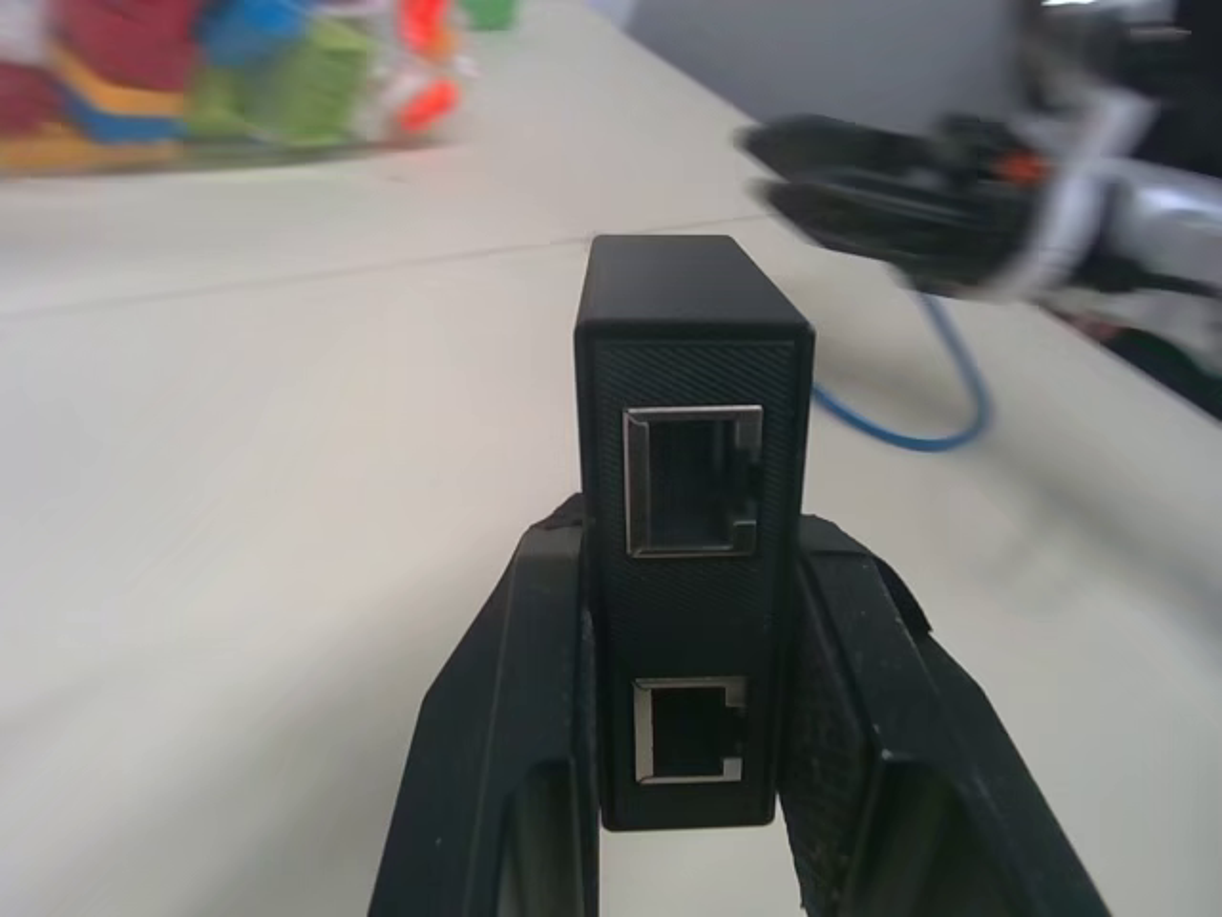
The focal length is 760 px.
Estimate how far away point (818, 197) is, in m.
0.287
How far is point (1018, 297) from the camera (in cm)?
28.8
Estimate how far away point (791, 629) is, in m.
0.074
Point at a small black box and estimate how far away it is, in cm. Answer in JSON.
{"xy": [694, 348], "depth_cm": 6.8}
